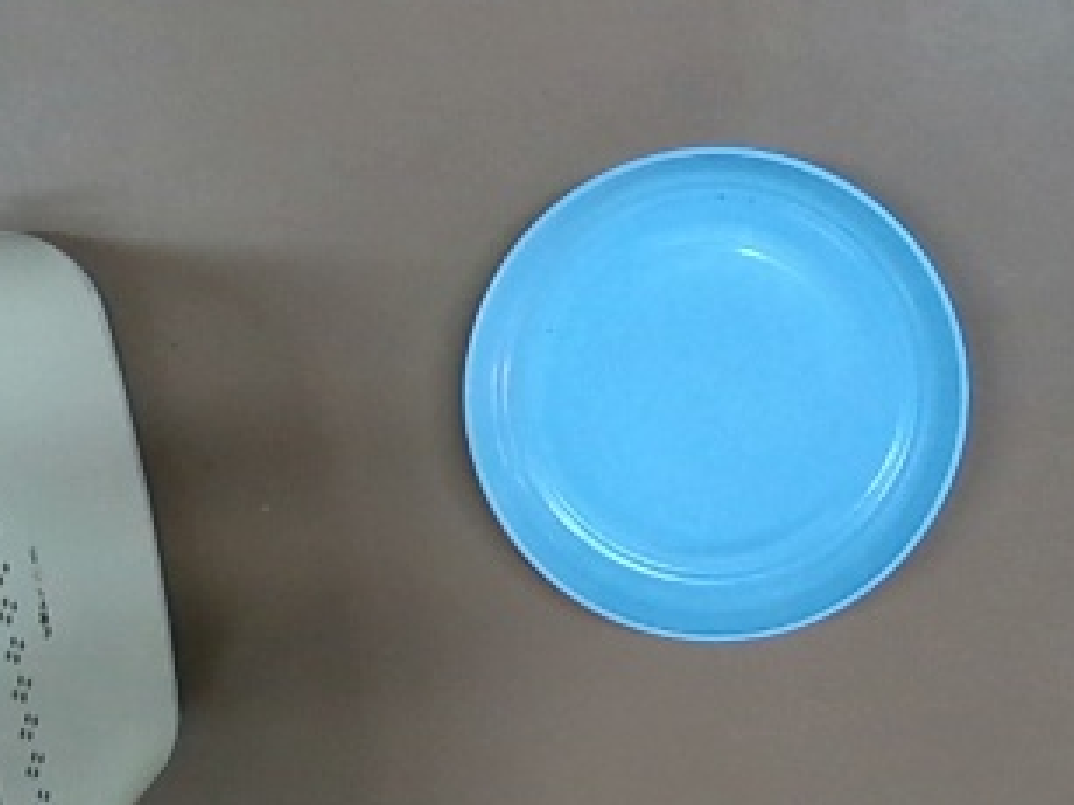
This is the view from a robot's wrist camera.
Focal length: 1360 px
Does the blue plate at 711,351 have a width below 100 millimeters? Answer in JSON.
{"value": false}

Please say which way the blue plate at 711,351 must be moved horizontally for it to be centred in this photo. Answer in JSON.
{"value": "left"}

